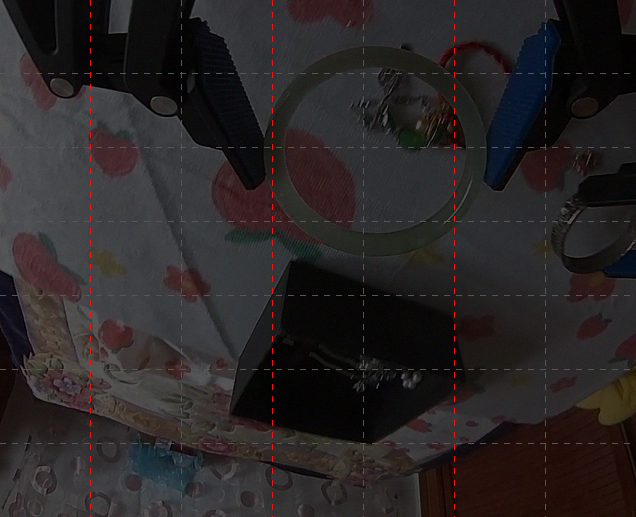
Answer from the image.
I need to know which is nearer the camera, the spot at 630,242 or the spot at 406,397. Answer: the spot at 630,242
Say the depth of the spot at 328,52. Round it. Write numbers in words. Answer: fifteen centimetres
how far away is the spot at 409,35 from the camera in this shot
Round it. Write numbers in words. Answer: fourteen centimetres
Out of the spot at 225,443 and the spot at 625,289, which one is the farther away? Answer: the spot at 225,443
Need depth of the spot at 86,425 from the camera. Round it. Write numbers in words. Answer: one hundred fifty-nine centimetres
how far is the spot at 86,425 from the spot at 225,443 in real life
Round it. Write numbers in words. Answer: one hundred two centimetres
